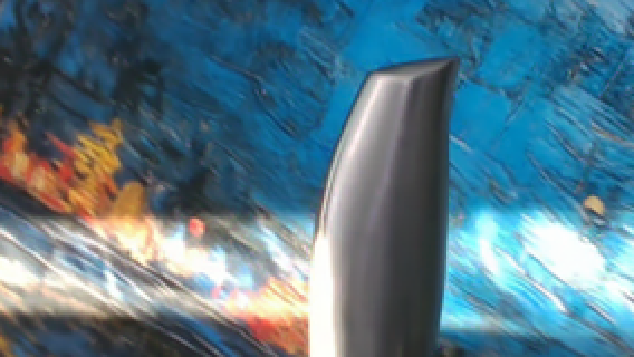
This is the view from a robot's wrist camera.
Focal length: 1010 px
The surface at (195,179) farther than the surface at (427,110) by? Approximately 32.9 centimeters.
distance camera the surface at (545,3) It's about 40.9 centimeters away.
Distance of the surface at (224,103) from the lens? The camera is 48.1 centimeters from the surface at (224,103).
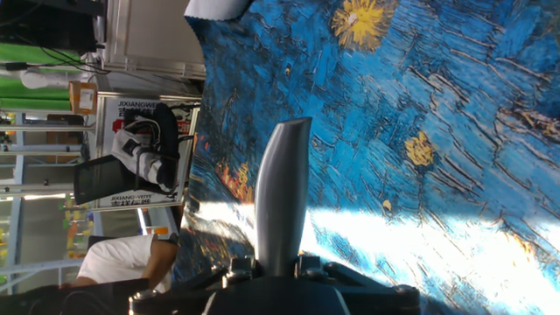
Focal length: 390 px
The surface at (423,242) farther than the surface at (294,199) by? Approximately 10.8 centimeters.
distance camera the surface at (45,132) It's about 407.8 centimeters away.
Distance of the surface at (122,183) from the lens? The camera is 289.3 centimeters from the surface at (122,183).
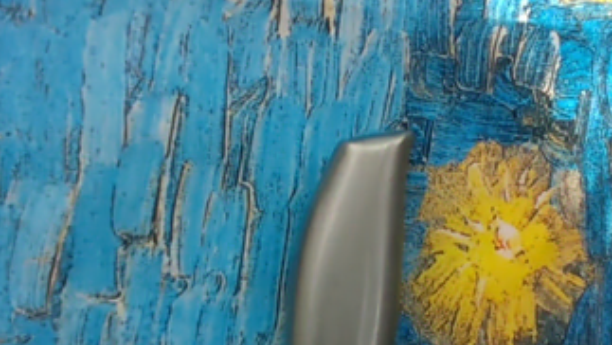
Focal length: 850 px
distance camera the surface at (31,326) It's about 26.3 centimeters away.
Distance of the surface at (120,21) from the lens? The camera is 26.5 centimeters from the surface at (120,21).
